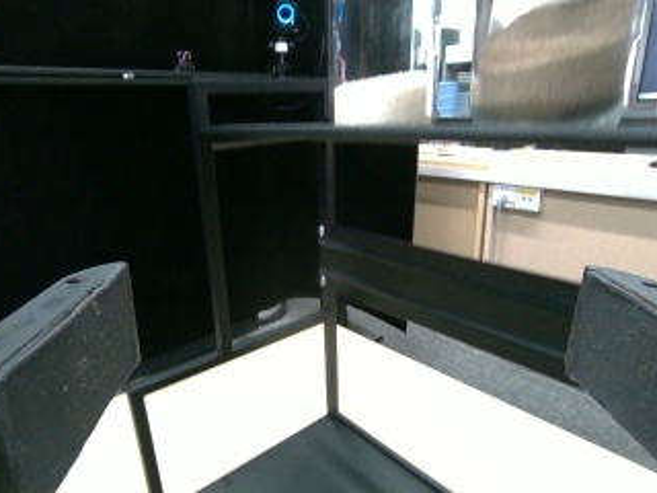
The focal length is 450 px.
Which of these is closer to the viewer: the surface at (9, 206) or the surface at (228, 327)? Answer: surface at (228, 327)
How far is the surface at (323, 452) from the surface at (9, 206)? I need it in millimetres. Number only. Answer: 1070
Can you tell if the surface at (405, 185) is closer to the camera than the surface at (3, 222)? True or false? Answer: false
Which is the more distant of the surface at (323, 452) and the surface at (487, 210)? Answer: surface at (487, 210)
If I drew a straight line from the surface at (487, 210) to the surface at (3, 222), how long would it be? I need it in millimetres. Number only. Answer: 1504
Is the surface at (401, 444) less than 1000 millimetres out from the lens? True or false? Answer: true
